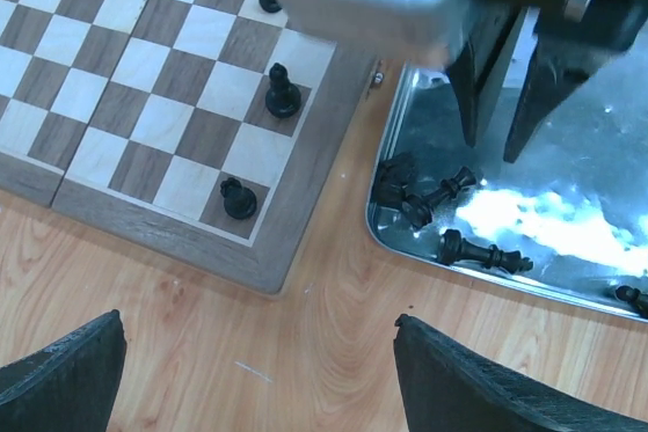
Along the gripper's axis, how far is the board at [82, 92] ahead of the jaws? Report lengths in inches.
Still 7.5 inches.
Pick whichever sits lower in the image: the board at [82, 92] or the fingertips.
The fingertips are lower in the image.
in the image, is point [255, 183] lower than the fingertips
No.
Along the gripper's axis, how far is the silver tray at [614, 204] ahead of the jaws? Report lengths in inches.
Still 4.3 inches.
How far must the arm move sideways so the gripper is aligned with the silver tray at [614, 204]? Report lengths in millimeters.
Looks like 185 millimeters right.
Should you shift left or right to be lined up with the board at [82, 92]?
Going by the photo, left.
